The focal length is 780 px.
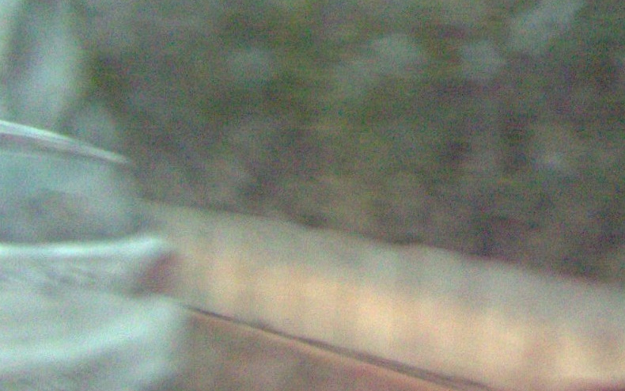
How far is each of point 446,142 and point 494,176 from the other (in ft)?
1.21

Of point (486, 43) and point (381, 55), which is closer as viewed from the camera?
point (486, 43)

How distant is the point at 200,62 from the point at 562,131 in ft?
10.1

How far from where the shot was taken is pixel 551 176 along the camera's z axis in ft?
14.2

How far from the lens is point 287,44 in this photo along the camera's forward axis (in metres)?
5.61

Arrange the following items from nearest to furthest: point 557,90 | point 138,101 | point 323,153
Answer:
point 557,90 < point 323,153 < point 138,101

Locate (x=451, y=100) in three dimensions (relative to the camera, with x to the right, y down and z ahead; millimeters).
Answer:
(849, -559, 4710)

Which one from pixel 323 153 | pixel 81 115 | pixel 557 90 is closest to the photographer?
pixel 557 90

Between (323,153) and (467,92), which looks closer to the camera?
(467,92)

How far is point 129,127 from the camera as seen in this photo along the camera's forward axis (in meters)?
6.95

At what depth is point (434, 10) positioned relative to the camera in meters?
4.77

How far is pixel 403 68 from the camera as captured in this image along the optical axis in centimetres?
494

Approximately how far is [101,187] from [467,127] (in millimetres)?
2058

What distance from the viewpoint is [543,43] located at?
4282 millimetres

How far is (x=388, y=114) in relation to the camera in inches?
198

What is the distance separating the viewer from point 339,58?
530 centimetres

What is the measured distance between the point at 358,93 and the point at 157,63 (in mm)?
2142

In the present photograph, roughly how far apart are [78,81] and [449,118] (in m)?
3.90

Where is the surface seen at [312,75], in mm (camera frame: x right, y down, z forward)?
(11, -795, 5462)

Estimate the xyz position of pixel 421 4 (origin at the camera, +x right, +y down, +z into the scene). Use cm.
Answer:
(68, -116, 486)

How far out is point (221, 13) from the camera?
6.08 metres

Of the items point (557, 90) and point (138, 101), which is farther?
point (138, 101)

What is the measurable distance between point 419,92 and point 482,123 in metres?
0.50
